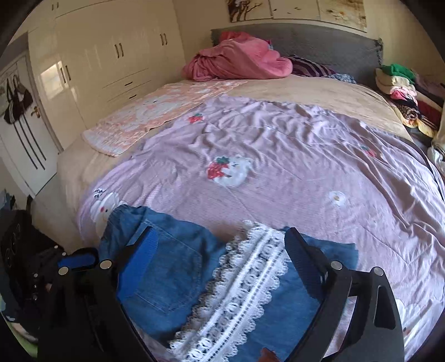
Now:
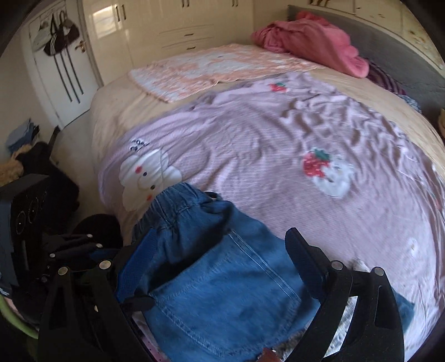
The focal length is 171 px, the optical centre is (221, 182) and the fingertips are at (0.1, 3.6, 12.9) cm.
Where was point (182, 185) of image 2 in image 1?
[122, 205]
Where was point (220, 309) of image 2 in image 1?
[154, 273]
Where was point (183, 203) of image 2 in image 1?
[121, 213]
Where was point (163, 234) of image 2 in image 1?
[114, 233]
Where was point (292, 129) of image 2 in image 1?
[198, 150]
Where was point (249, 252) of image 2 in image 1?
[167, 236]
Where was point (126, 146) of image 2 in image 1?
[91, 195]
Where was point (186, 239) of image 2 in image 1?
[125, 231]
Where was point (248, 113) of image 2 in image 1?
[167, 149]
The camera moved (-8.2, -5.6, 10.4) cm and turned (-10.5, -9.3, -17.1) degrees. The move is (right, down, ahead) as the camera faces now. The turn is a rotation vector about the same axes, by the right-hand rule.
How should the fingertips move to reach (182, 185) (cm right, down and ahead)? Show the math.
Match in image 1: (122, 205)
Lens distortion: significant, but it mostly cancels in the depth
Corrected for the turn = (122, 205) rotated by (10.5, 9.3, 17.1) degrees = (158, 149)
Shift in y = 149 - 185 = -36 px
Pixels from centre = 149 - 182 = -33 px
Depth = (focal length * move down - pixels from centre * move ahead) / shift = (171 * (-5.6) - (-33) * 10.4) / (-36) = (-957.6 - (-343.2)) / (-36) = -614.4 / (-36) = 17.1 cm
Right of the camera = (x - centre x) * depth / focal length = (182 - 221) * 17.1 / 171 = -3.9 cm
Down from the camera = (y - centre y) * depth / focal length = (185 - 182) * 17.1 / 171 = 0.3 cm
Offset = (right, down, depth) - fingertips = (-3.9, 0.3, 17.1) - (0.1, 3.6, 12.9) = (-4.0, -3.3, 4.2) cm
Between the fingers? no
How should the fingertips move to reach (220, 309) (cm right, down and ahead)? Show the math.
Match in image 1: (154, 273)
Lens distortion: too large to triangulate
Estimated depth ~ 12.3 cm
Right of the camera ~ 0.0 cm
Down from the camera ~ 11.4 cm
Offset = (right, down, depth) - fingertips = (0.0, 11.4, 12.3) - (0.1, 3.6, 12.9) = (-0.1, 7.8, -0.6) cm
Between the fingers? no
